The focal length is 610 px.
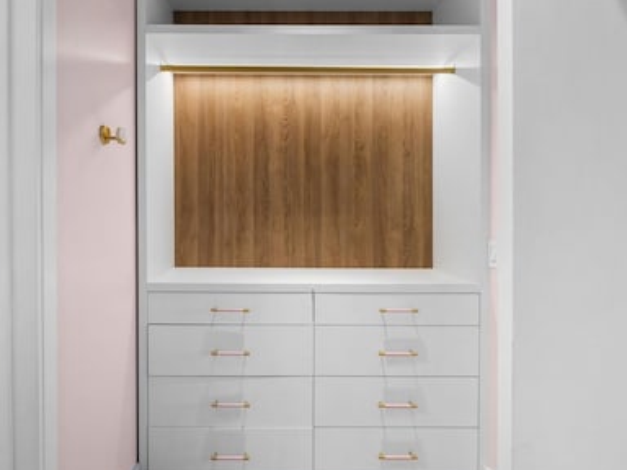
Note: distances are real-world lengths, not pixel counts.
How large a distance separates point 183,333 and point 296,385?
0.55 metres

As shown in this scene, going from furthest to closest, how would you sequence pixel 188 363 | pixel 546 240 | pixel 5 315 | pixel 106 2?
pixel 188 363 > pixel 106 2 > pixel 5 315 > pixel 546 240

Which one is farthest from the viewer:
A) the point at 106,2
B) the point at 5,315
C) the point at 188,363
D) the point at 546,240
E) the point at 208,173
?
the point at 208,173

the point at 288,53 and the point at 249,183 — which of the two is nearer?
the point at 288,53

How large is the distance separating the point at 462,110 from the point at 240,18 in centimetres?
131

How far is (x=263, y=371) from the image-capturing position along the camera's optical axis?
8.85 ft

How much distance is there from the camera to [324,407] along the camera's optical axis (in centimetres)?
272

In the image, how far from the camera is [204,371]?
8.77ft

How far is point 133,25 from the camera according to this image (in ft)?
8.23

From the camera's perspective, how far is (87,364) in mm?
1906

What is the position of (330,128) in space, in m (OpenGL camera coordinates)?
(0.09, 0.59, -3.36)

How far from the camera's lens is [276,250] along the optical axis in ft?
11.1

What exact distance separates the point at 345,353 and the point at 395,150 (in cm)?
124

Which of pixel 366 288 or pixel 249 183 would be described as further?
pixel 249 183

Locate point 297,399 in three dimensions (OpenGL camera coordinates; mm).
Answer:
(-74, -724, -2711)

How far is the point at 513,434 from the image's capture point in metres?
0.72

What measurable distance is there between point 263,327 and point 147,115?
1.08 meters

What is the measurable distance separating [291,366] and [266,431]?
31 cm

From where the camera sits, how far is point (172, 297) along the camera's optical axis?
8.72 feet

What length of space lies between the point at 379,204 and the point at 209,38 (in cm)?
134

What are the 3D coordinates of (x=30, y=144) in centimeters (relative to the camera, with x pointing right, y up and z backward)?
(-71, 23, -146)

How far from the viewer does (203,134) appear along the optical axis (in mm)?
3303

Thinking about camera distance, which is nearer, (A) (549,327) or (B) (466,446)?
(A) (549,327)
